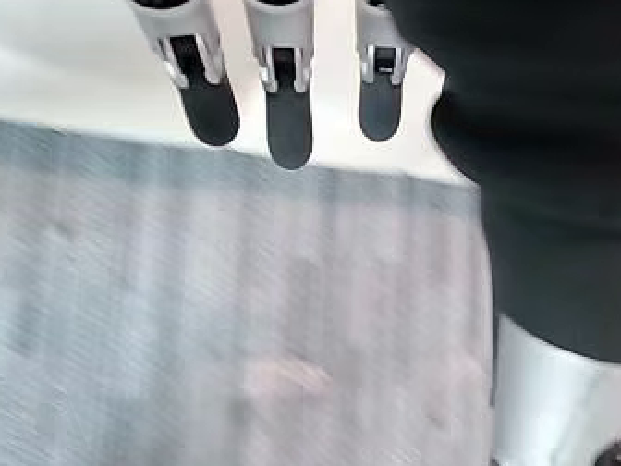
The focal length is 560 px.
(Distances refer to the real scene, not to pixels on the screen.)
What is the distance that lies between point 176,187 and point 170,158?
1.27 inches

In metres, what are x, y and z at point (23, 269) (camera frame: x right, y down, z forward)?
(-0.274, 0.035, 0.578)

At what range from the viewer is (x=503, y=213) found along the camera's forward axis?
60 mm

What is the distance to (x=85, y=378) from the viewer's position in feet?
1.901

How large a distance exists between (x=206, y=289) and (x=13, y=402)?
201 millimetres

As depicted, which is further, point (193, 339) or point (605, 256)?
point (193, 339)

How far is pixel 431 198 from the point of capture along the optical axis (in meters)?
0.707

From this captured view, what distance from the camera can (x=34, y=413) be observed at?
0.563 metres

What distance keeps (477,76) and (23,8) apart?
314 mm

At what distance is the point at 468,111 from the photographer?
2.39 inches

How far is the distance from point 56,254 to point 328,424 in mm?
335

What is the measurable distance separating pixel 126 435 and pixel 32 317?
0.147m

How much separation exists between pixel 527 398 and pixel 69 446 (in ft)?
1.943

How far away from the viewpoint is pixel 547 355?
0.063 metres

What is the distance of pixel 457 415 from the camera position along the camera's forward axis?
678 millimetres

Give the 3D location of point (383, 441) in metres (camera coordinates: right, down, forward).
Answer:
(0.086, 0.245, 0.647)

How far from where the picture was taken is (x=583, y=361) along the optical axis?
60 millimetres

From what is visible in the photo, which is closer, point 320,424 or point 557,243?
point 557,243

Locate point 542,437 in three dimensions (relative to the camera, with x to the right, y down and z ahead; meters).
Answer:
(0.029, 0.026, 0.068)

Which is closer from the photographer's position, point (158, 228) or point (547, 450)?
point (547, 450)

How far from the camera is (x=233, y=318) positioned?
24.49 inches
